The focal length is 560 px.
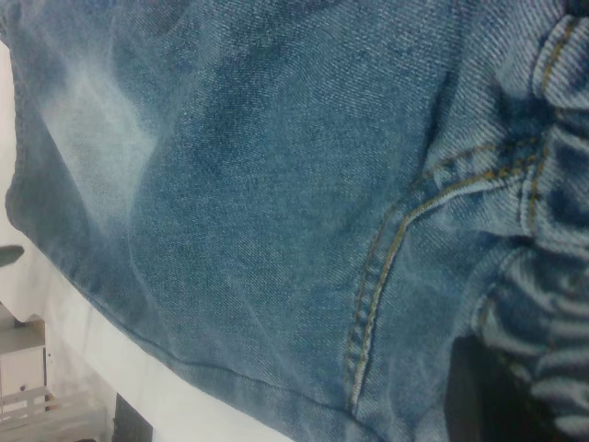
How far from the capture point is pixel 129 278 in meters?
0.338

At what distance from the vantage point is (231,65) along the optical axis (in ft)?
0.707

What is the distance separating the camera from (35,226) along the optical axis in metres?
0.455

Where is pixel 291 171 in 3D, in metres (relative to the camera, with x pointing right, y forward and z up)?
(0.001, 0.210, 0.020)

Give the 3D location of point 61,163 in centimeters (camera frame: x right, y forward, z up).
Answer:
(-16.8, 41.4, 4.6)

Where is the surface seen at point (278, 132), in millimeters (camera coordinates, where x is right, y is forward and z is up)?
(-4, 211, 35)

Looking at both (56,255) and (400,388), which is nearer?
(400,388)

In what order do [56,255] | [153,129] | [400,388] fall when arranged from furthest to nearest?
[56,255], [153,129], [400,388]

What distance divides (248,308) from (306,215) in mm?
57

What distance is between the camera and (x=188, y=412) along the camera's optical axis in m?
0.319

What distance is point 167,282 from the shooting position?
0.933ft

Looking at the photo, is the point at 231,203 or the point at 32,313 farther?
the point at 32,313

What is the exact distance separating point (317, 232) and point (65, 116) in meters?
0.246

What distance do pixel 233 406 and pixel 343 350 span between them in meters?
0.093

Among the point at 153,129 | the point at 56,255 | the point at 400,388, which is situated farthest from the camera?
the point at 56,255

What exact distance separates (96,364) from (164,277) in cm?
16.2

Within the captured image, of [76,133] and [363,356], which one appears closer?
[363,356]

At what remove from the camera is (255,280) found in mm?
237

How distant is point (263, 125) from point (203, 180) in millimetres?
43

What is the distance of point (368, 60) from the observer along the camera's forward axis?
174mm

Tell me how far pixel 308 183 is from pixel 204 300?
93 mm

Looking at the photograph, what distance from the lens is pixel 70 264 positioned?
0.398 meters

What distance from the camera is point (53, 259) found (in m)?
0.422
